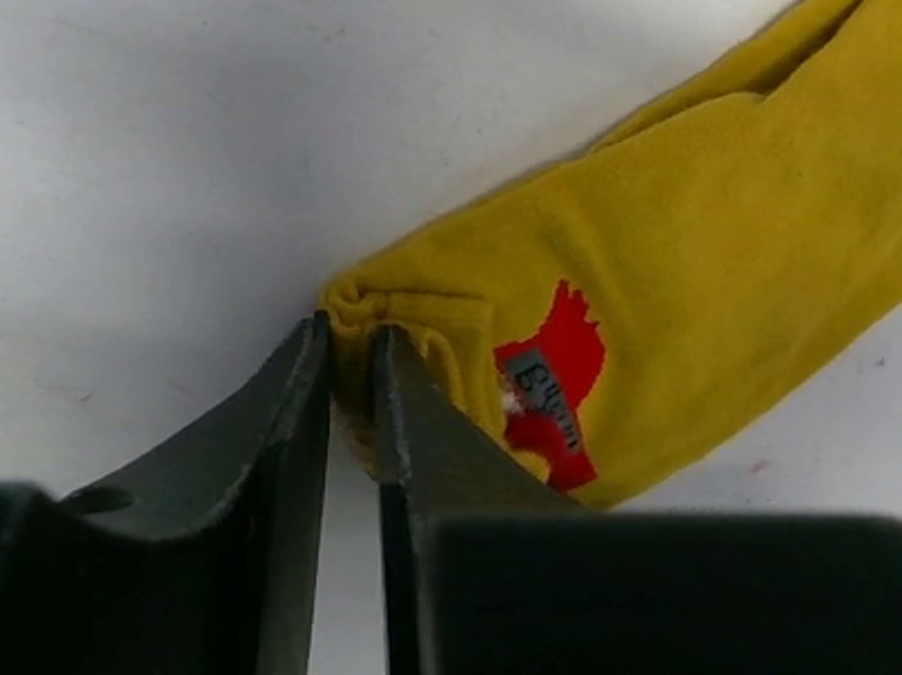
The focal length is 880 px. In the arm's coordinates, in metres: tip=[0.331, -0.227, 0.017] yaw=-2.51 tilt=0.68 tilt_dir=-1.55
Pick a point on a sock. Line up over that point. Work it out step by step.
Sock: pixel (615, 310)
Where the gripper would land: (347, 335)
Gap right in the image: about 0.054 m
Gap up in the image: about -0.002 m
Image right, in the arm's axes = (cos(yaw), sin(yaw)) = (cos(-2.51), sin(-2.51)) = (-0.807, -0.590)
Image up, in the arm's axes = (-sin(yaw), cos(yaw)) = (0.590, -0.807)
Move = gap right * image right + gap up * image up = 0.054 * (-0.807, -0.590) + (-0.002) * (0.590, -0.807) = (-0.045, -0.030) m
Goal = tip + move = (0.331, -0.227) + (-0.045, -0.030) = (0.286, -0.257) m
Length of the move = sqrt((-0.045)^2 + (-0.030)^2) = 0.054 m
Lined up before moving (within 0.02 m)? 0.054 >= 0.02, so no
